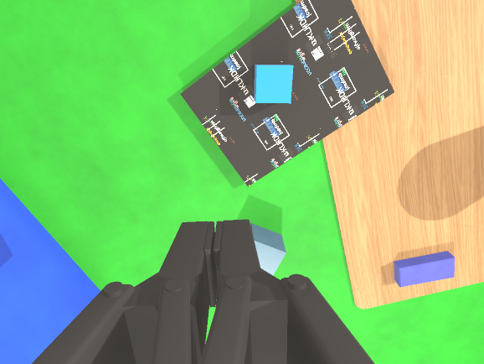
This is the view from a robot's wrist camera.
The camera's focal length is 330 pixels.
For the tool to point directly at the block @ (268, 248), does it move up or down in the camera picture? Down, toward the block @ (268, 248).
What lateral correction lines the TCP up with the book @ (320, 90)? About 88 mm right, I think.
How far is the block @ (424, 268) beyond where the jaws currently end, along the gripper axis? Roughly 224 mm.
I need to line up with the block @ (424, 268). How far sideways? My estimate is 233 mm right.
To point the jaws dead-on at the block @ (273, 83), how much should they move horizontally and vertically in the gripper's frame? Shift 39 mm right and 46 mm up.
